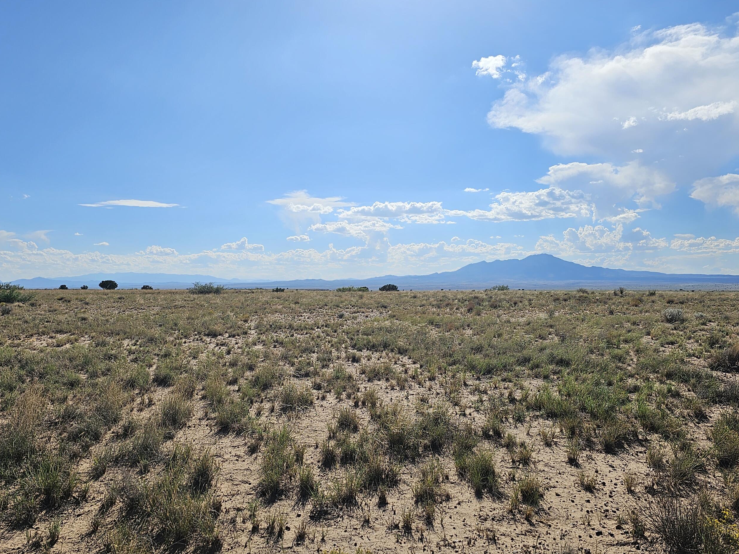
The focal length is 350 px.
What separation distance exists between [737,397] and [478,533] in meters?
8.82

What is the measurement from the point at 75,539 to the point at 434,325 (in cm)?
1724

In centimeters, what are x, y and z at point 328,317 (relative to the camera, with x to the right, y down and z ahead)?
(-267, 277, 2248)

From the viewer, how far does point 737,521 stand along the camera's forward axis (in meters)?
4.90

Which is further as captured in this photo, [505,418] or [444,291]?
[444,291]

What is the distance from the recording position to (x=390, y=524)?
4.90 metres

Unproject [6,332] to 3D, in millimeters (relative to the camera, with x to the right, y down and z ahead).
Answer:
(-15909, 2503, 14716)

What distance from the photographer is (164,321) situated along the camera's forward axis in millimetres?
19113

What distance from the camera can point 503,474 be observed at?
6162 mm

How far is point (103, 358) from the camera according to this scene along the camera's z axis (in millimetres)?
11877

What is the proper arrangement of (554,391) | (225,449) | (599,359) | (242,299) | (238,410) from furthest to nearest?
(242,299) → (599,359) → (554,391) → (238,410) → (225,449)

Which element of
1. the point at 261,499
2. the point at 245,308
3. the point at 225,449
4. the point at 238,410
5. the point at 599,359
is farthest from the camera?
the point at 245,308

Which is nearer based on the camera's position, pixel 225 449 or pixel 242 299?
pixel 225 449

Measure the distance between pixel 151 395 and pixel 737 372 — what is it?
57.2ft

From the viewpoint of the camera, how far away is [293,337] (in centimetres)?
1611

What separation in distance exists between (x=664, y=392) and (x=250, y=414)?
35.0ft

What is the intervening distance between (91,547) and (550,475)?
22.8ft

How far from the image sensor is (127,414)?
26.0 ft

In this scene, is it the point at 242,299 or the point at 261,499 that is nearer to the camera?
the point at 261,499

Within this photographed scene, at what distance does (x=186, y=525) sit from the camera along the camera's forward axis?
448 cm

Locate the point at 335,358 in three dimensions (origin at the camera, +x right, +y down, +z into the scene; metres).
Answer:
(-1.31, 3.16, 13.19)

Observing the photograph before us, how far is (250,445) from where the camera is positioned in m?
6.90

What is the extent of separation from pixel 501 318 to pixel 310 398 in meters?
16.0
